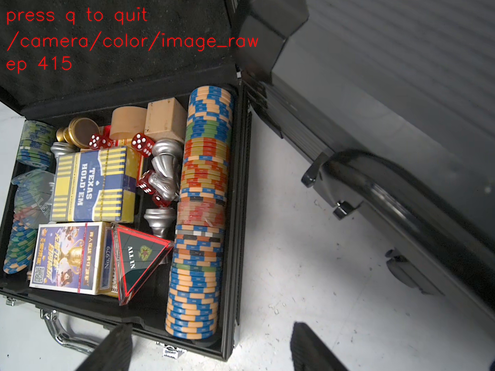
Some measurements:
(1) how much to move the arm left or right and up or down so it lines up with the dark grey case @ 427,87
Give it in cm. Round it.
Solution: 8 centimetres to the right and 9 centimetres up.
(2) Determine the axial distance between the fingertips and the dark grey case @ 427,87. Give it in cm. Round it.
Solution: Roughly 4 centimetres.
